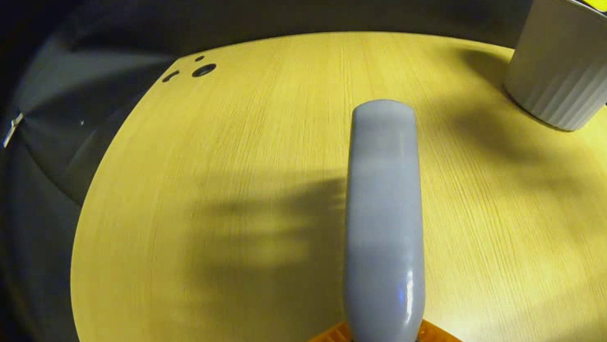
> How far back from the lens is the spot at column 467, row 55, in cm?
approximately 39.9 cm
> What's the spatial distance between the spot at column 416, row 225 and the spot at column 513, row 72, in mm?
approximately 361 mm
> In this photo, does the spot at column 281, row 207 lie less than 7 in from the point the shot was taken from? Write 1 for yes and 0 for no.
0
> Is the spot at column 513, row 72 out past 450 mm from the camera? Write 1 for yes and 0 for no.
0
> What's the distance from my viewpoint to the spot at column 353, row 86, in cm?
approximately 34.0 cm
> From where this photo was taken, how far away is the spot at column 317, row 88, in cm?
approximately 34.6 cm
